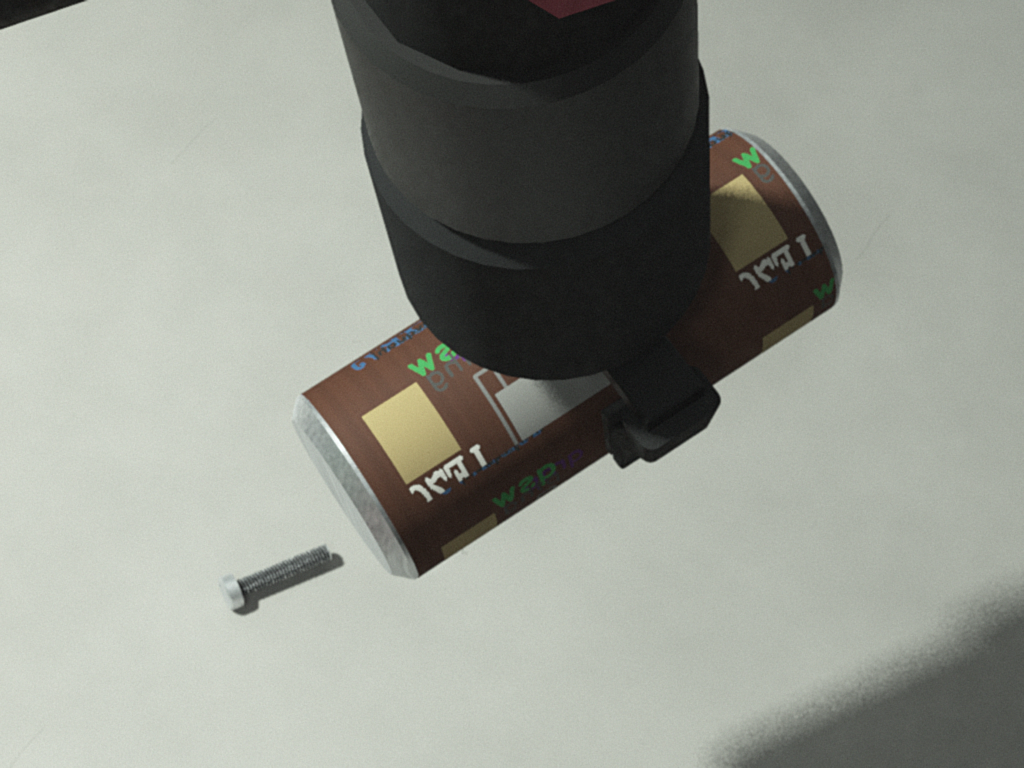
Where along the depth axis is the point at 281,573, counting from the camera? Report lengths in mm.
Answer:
744 mm.
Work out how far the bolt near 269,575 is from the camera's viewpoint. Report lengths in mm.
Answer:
743 mm.
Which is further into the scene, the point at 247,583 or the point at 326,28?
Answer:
The point at 326,28.
